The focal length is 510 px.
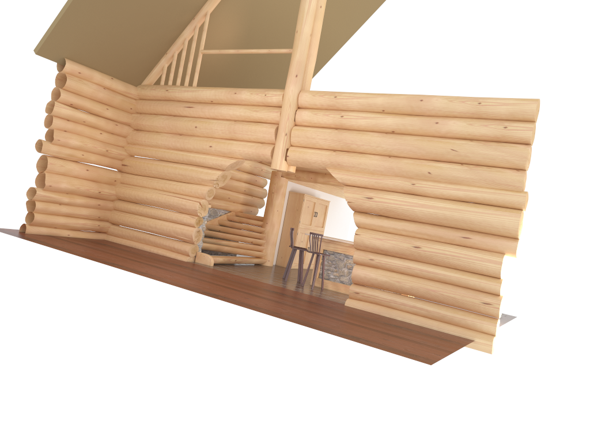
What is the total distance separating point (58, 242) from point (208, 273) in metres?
3.66

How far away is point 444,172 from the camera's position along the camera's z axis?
32.2 ft

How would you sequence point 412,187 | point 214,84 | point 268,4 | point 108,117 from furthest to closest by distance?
point 214,84 > point 268,4 > point 108,117 > point 412,187

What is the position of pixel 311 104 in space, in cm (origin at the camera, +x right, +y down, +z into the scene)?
(37, -265, 1155)

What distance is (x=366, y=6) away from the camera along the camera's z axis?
17.2 metres

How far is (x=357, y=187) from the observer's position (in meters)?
10.9

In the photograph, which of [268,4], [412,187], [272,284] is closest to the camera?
[412,187]

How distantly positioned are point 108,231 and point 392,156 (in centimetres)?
838

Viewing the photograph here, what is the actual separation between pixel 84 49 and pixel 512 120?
10032 millimetres

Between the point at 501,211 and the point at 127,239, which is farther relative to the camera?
the point at 127,239

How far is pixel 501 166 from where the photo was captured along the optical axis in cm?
946

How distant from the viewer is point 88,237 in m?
13.9

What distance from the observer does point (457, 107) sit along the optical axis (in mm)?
9874

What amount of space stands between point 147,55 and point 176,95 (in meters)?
1.40

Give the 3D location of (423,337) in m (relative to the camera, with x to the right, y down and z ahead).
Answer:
(2.17, 1.94, 8.59)

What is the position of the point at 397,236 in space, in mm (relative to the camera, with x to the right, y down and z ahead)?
(2049, 294, 10238)

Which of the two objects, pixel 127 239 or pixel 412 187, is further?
pixel 127 239

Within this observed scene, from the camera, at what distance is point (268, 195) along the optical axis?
15.8 meters

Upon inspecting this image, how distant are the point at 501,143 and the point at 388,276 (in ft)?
10.8

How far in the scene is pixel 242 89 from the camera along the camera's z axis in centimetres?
1260

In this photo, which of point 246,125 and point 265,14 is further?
point 265,14

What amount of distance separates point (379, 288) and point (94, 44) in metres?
9.10

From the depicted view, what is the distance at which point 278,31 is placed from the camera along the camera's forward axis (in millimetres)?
15811
